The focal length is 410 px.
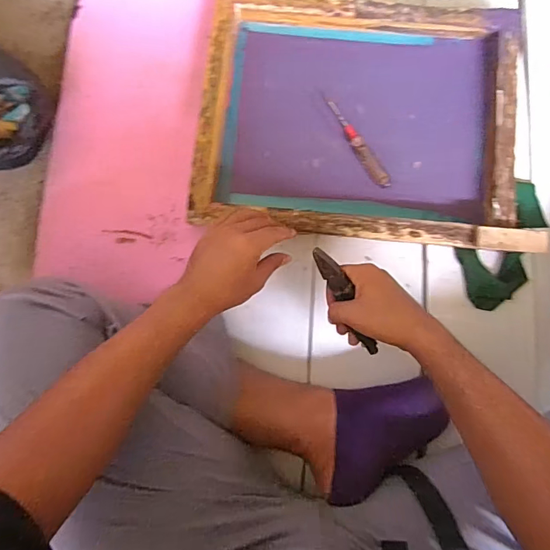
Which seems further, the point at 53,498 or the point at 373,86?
the point at 373,86

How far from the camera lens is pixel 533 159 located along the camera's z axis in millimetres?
583

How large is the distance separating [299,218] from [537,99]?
40.4 centimetres

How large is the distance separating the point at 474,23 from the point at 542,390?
1.712 feet

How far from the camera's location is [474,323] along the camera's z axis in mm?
596

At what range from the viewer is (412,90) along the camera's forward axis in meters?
0.59

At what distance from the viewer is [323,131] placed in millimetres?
591

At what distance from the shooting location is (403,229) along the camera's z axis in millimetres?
568

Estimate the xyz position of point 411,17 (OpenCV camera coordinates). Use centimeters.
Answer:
(20.3, -38.5, 55.6)

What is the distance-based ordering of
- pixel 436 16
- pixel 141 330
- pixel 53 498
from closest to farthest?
pixel 53 498 < pixel 141 330 < pixel 436 16

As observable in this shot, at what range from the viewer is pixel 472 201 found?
0.57 m

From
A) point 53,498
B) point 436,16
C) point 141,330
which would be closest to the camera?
point 53,498

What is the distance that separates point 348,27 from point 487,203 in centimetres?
32.9

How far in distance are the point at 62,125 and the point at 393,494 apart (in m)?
0.66

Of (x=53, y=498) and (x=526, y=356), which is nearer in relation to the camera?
(x=53, y=498)

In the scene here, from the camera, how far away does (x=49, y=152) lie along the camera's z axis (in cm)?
60.1

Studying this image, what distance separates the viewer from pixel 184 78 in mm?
608

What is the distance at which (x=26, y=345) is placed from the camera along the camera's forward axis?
1.500ft

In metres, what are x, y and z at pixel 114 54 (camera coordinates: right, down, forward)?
(-0.252, -0.347, 0.595)

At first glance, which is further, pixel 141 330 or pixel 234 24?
pixel 234 24

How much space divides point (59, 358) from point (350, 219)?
1.286ft

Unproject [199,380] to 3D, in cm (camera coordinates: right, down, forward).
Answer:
(-9.7, 12.9, 55.5)

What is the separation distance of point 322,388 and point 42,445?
1.100 ft
